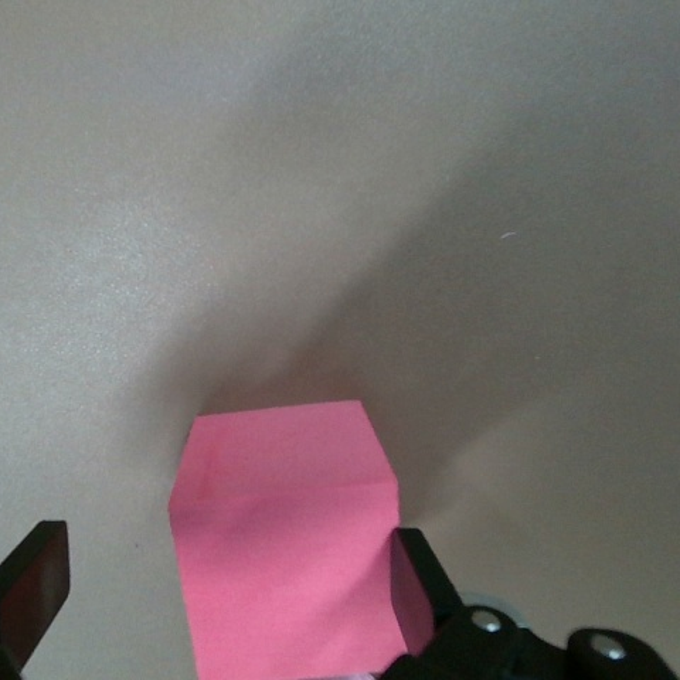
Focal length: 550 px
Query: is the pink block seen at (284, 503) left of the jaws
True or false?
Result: False.
